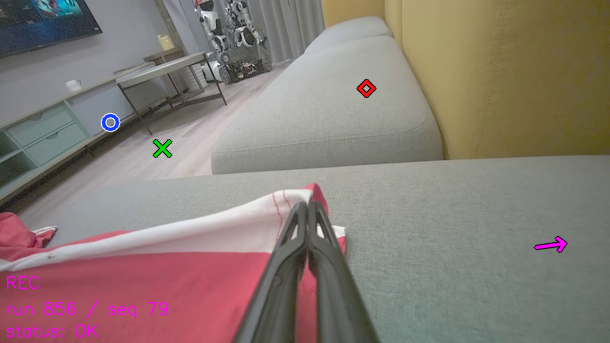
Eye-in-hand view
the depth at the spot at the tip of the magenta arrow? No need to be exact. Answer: From the viewpoint of this photo, the spot at the tip of the magenta arrow is 0.2 metres away.
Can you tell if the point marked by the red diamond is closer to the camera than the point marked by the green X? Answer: yep
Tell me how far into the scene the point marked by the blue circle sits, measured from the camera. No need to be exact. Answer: The estimated depth of the point marked by the blue circle from the camera is 2.0 metres.
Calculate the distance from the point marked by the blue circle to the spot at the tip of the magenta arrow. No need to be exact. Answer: The estimated distance from the spot at the tip of the magenta arrow to the point marked by the blue circle is 2.8 metres.
